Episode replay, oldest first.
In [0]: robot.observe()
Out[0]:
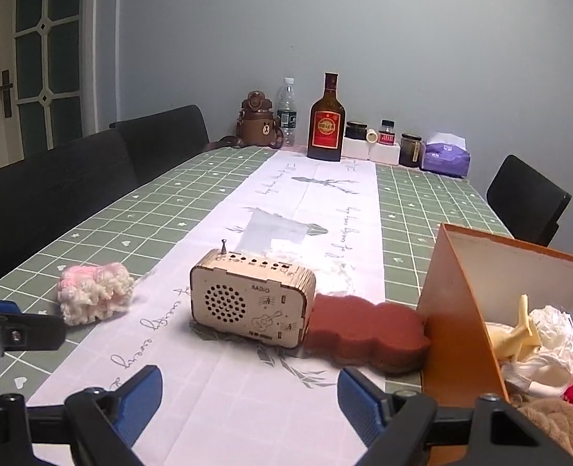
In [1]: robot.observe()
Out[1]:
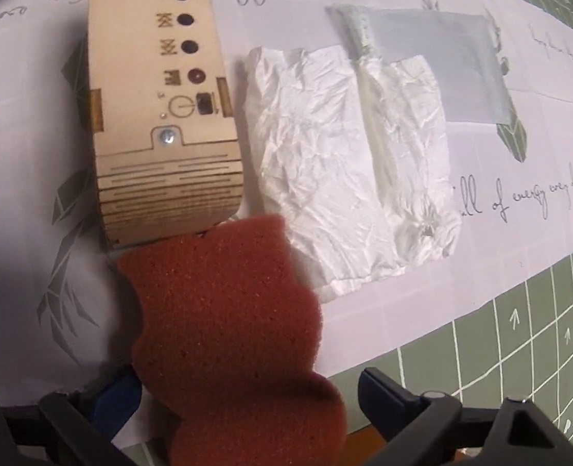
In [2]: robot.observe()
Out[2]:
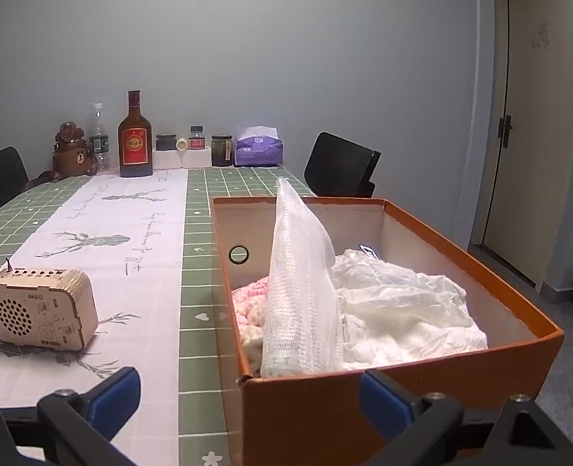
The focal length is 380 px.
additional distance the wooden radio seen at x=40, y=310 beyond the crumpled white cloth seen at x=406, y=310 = 2.1 inches.
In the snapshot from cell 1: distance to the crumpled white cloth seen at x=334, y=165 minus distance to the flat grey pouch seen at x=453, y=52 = -3.4 inches.
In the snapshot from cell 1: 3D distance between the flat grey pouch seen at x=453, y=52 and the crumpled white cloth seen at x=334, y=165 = 7.0 inches.
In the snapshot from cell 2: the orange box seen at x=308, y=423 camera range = 6.6 inches.
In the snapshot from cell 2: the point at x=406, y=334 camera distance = 9.6 inches.
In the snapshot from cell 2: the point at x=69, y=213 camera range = 28.4 inches.
